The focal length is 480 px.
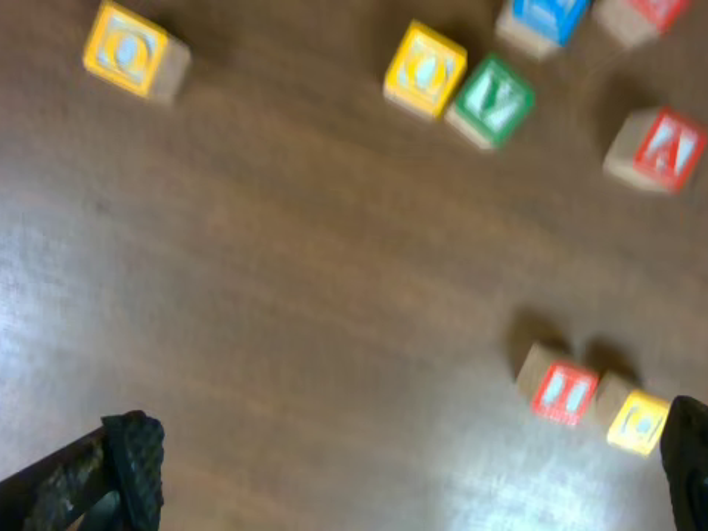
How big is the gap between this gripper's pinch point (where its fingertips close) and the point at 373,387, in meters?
0.199

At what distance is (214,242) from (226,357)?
68mm

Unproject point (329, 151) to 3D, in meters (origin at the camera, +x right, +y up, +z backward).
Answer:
(-0.013, 0.062, -0.262)

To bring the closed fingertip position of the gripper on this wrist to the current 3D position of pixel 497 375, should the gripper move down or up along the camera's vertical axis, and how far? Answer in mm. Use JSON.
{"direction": "down", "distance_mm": 33}

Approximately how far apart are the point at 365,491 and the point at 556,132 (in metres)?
0.247

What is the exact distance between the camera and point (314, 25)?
0.819 feet

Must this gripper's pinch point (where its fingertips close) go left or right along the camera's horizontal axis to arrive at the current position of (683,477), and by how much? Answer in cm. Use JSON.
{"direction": "right", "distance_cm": 4.8}

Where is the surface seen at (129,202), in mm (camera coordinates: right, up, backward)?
(-122, 34, -272)

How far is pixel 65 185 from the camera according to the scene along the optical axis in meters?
0.271

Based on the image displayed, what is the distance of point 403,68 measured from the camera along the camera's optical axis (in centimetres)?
22.4

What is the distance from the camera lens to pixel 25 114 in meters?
0.265

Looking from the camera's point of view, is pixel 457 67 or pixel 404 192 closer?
pixel 457 67

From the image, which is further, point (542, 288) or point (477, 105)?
point (542, 288)

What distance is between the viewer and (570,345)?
0.918 ft

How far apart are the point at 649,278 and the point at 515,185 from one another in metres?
0.101

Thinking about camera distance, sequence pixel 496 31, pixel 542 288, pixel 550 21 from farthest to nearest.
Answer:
pixel 542 288, pixel 496 31, pixel 550 21

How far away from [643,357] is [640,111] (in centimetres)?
14.7

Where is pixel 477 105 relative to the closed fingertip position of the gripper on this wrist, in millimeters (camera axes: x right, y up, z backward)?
(51, 111, -131)

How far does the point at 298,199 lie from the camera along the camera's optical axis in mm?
268

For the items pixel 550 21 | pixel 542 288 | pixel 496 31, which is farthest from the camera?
pixel 542 288

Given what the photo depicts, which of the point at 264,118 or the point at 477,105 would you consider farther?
the point at 264,118

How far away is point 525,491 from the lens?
0.302 meters

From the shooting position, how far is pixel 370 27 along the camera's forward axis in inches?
9.78

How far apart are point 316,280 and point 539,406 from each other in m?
0.143

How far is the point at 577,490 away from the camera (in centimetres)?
30.0

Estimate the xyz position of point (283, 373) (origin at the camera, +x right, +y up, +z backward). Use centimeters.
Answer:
(-4.1, -6.5, -29.0)

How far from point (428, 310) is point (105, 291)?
0.604 ft
